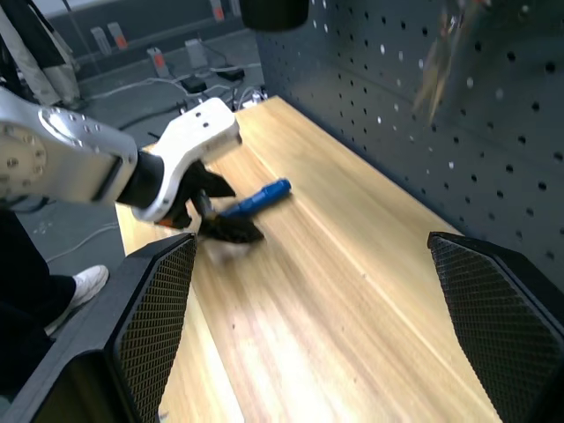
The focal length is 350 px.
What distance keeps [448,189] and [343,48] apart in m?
0.183

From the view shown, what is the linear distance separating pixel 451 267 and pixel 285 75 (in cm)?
50.1

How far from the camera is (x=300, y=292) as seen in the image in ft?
0.986

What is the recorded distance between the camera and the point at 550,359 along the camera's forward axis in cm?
6.1

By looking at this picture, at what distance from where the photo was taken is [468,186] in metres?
0.285

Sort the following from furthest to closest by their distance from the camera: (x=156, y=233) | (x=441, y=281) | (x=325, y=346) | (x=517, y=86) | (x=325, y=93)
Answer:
(x=325, y=93), (x=156, y=233), (x=325, y=346), (x=517, y=86), (x=441, y=281)

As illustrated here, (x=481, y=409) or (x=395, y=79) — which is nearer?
(x=481, y=409)

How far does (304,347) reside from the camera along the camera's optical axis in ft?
0.867

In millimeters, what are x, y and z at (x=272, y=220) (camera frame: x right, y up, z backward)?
(-6, -9, -371)

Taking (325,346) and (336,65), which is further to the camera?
(336,65)

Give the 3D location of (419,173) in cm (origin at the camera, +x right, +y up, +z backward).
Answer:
(13.8, 3.8, -33.9)

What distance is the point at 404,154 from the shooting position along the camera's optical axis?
348mm

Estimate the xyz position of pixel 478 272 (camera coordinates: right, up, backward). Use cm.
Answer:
(4.7, -1.4, -8.0)

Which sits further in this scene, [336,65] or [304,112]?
[304,112]

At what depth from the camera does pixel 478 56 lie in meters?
0.228

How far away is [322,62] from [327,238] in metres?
0.221

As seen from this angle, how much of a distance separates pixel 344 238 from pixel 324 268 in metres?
0.039

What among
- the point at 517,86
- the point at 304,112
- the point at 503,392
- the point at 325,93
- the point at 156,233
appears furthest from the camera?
the point at 304,112

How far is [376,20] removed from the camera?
0.983 feet

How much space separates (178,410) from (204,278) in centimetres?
11.4

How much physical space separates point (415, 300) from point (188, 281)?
0.228m

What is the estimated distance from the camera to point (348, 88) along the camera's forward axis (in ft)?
1.278

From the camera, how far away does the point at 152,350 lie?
0.071m
